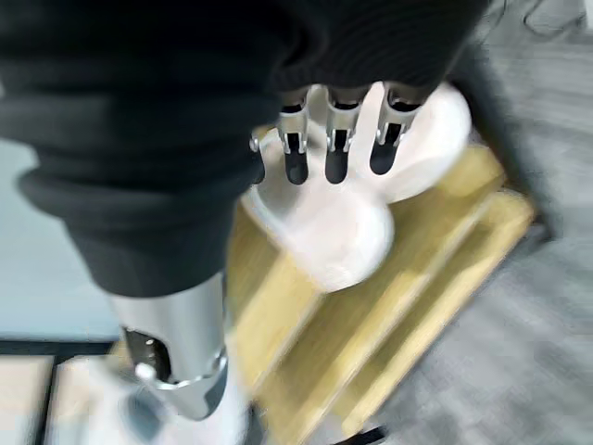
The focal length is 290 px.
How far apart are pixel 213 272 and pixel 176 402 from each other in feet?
0.138

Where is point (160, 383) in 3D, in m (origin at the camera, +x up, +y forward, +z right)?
(-0.037, 0.073, -0.031)

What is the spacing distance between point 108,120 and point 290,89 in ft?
0.143

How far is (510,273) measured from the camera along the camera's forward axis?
0.529 m

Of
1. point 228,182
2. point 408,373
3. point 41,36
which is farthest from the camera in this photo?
point 408,373

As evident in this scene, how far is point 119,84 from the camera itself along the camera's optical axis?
4.0 centimetres

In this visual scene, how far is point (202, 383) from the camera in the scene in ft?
0.249

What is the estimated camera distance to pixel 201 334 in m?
0.069

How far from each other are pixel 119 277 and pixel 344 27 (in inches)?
2.55

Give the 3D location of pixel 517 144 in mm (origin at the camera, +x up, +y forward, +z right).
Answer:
(83, 253, 207)

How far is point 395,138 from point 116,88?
5.46 inches

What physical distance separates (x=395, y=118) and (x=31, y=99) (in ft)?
0.434

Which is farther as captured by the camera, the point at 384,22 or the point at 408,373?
the point at 408,373

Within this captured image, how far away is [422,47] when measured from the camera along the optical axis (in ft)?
0.203

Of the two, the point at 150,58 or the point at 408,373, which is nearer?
the point at 150,58

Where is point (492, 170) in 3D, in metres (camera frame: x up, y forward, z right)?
(0.077, 0.329, 0.240)

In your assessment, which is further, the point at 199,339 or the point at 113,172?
the point at 199,339

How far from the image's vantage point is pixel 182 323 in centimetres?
6.5

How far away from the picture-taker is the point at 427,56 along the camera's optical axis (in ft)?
0.211

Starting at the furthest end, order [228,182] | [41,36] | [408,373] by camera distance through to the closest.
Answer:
[408,373], [228,182], [41,36]

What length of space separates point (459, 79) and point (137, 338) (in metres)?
0.240

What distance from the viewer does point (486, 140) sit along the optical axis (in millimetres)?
243

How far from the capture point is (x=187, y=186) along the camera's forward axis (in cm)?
5.1
